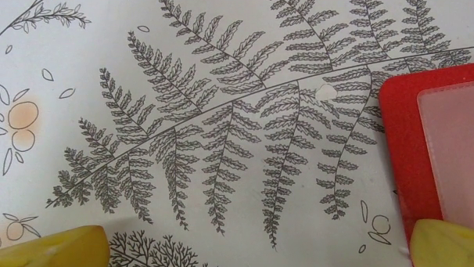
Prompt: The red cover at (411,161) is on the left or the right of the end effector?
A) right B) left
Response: A

